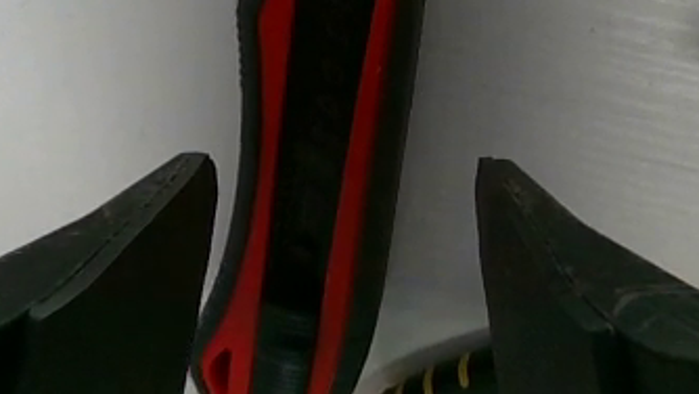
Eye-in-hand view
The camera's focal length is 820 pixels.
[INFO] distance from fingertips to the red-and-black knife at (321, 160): 6 millimetres
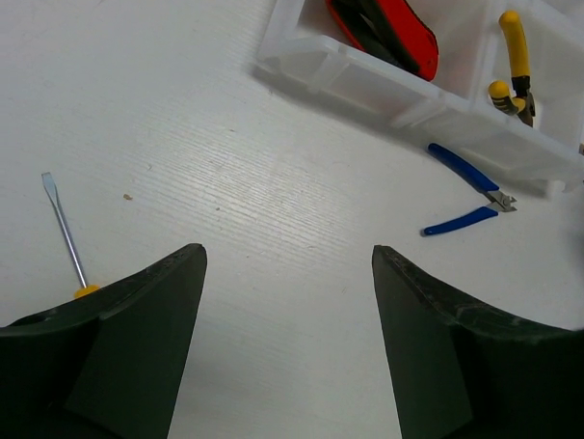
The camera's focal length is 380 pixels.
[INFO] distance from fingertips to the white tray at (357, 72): 201 millimetres
